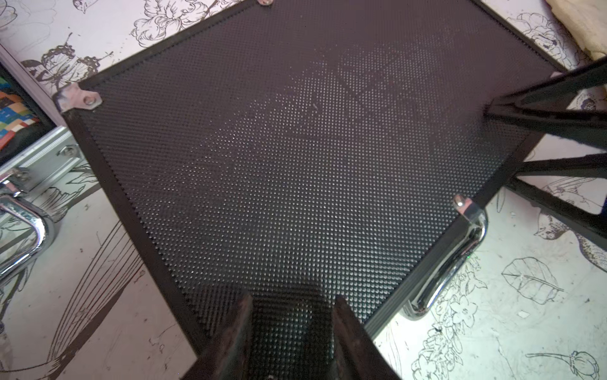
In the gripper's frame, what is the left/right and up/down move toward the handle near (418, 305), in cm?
9.1 to the right; 5.4 down
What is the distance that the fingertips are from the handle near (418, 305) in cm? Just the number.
11.2
